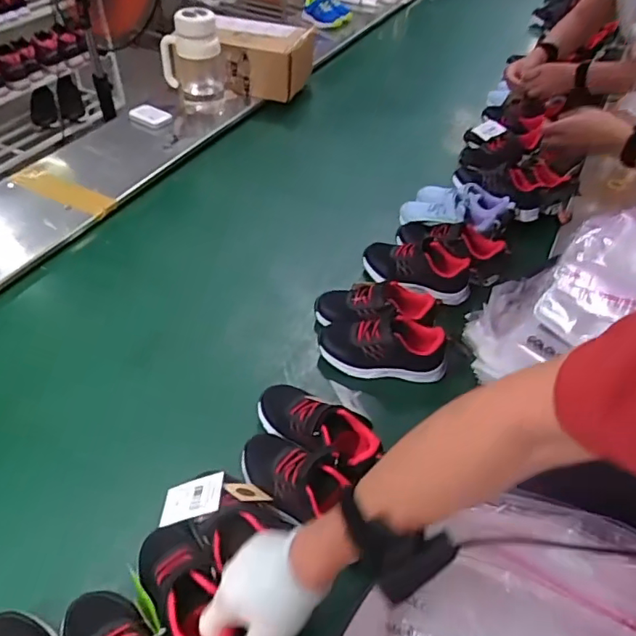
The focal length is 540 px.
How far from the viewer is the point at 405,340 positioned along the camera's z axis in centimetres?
74.6

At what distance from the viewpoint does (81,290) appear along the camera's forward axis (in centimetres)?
88.9

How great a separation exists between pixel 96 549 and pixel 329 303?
46.7 centimetres

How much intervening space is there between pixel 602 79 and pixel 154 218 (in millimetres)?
952

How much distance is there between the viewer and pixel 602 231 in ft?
2.370

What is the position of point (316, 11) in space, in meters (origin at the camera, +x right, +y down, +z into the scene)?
(-0.003, -0.922, 1.634)

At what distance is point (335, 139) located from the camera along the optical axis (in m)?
1.527

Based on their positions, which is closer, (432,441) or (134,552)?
(432,441)

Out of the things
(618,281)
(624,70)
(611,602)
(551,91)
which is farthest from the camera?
(551,91)

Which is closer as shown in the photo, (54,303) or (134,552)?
(134,552)

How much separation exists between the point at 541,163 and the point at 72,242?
888mm

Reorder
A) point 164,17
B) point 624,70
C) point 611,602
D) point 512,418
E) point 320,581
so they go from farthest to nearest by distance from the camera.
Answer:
1. point 164,17
2. point 624,70
3. point 611,602
4. point 320,581
5. point 512,418

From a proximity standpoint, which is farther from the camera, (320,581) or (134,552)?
(134,552)

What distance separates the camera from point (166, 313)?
0.900 meters

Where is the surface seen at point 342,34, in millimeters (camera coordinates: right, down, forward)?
(75, -877, 1681)

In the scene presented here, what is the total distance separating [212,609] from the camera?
469 mm

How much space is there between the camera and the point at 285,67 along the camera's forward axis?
51.81 inches

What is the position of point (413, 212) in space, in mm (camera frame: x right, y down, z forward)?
(176, -195, 1001)

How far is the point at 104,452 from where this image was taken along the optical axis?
0.768 m

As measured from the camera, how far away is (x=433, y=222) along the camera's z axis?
0.941 metres

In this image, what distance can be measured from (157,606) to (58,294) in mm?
545

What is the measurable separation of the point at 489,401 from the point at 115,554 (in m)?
0.568

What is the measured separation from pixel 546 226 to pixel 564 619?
0.718 metres
